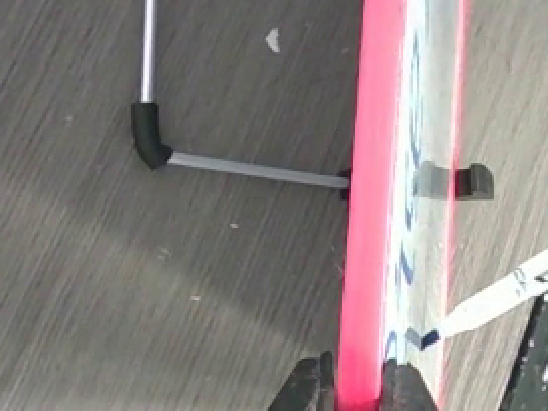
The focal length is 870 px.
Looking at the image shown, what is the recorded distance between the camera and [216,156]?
14.45 inches

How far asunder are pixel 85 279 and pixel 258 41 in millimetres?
126

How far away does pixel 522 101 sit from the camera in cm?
45.6

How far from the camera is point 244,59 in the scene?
0.378 metres

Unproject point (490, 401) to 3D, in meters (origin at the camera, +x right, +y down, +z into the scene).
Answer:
(0.110, 0.099, 0.427)

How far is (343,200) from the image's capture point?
0.401 m

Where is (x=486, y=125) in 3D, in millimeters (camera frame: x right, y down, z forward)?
(110, -41, 441)

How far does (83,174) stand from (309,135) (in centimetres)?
10.2

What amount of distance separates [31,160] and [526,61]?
264mm

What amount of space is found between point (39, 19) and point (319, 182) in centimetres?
13.1

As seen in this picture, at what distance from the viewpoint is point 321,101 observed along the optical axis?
394 mm

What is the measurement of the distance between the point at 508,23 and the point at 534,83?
3.5cm

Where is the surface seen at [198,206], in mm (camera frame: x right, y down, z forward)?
(-30, 1, 362)

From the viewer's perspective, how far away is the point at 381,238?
0.396ft

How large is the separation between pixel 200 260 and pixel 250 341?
1.60 inches

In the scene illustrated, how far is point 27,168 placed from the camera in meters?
0.331

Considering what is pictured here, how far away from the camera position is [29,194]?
33.0 cm

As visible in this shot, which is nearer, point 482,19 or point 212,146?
point 212,146

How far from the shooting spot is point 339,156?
1.299 ft
